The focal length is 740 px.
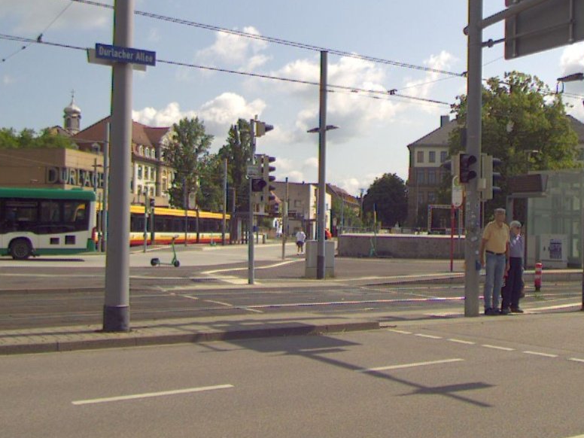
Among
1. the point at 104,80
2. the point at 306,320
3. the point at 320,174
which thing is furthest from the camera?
the point at 320,174

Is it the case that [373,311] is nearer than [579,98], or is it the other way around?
[373,311]

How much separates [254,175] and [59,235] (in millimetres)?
16082

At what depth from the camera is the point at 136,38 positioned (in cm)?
1040

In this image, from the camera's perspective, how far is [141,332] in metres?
9.81

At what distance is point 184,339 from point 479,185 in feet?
22.8

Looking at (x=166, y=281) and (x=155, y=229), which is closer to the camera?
(x=166, y=281)

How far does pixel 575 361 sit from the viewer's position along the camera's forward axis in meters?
8.08

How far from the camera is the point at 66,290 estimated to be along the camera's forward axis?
17.5 meters

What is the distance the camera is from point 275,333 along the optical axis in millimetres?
10411

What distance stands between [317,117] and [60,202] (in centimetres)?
1748

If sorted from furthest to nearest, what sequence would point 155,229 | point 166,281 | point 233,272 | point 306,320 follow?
1. point 155,229
2. point 233,272
3. point 166,281
4. point 306,320

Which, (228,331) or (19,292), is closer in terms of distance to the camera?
(228,331)

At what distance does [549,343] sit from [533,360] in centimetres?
131

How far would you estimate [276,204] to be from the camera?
4241 centimetres

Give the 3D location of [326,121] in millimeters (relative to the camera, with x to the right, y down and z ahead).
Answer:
(1139, -3052, 24138)

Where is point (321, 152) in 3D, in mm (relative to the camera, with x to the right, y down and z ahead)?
(987, -2123, 24611)

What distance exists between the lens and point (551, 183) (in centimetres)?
3285

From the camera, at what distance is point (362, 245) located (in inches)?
1729

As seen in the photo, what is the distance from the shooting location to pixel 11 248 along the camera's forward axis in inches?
1348

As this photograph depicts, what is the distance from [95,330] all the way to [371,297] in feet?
28.2

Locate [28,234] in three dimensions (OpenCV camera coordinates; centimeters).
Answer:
(-1221, 68, 3462)

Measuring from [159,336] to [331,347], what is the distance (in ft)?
7.72
